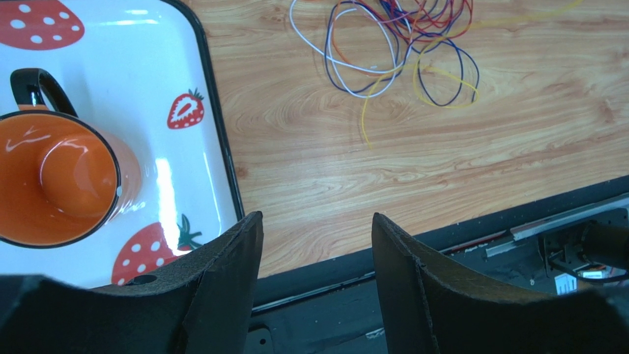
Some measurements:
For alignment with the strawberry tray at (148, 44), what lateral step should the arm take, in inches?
6.3 in to the left.
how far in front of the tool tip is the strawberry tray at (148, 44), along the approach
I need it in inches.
8.0 in.
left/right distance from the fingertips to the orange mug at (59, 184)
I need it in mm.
223 mm to the left.
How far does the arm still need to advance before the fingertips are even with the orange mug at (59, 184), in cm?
8.8 cm.
